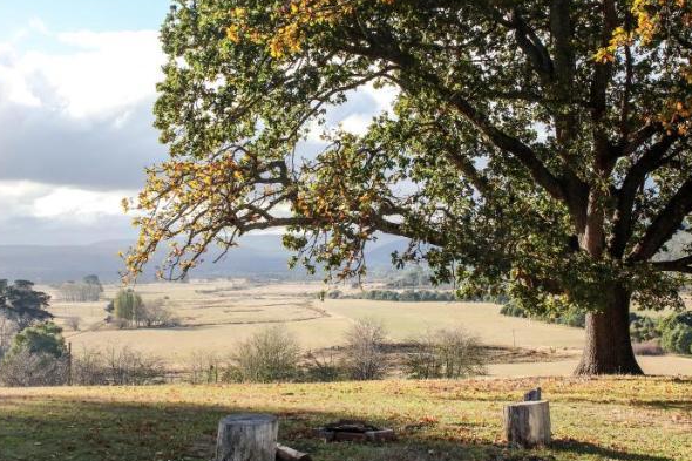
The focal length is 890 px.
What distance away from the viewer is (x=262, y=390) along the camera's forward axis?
1862 centimetres

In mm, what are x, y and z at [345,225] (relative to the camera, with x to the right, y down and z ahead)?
(-19, -101, 18661)

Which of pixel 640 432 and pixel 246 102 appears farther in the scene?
pixel 246 102

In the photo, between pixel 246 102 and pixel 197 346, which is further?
pixel 197 346

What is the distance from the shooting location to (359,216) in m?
18.7

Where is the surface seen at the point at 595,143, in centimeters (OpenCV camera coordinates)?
(545, -190, 1955)

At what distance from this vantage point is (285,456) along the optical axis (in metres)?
9.93

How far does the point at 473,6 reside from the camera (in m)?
17.9

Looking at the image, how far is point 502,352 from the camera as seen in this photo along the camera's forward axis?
45607mm

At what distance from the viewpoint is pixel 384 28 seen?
59.9 ft

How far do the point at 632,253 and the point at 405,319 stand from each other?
2265 inches

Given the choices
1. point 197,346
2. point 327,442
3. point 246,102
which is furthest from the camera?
point 197,346

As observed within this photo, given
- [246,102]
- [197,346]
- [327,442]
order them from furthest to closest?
1. [197,346]
2. [246,102]
3. [327,442]

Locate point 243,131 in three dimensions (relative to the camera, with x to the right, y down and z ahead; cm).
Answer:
(-217, -208, 1865)

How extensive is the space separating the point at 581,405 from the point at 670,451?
155 inches

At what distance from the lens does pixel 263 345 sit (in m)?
39.3

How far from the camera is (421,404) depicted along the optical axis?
16.0m

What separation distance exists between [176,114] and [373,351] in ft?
89.1

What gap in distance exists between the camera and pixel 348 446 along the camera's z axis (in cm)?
1148

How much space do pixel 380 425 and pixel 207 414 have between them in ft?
10.1

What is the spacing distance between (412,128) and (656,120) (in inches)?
197

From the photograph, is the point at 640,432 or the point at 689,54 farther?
the point at 689,54

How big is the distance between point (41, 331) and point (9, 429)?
5337cm
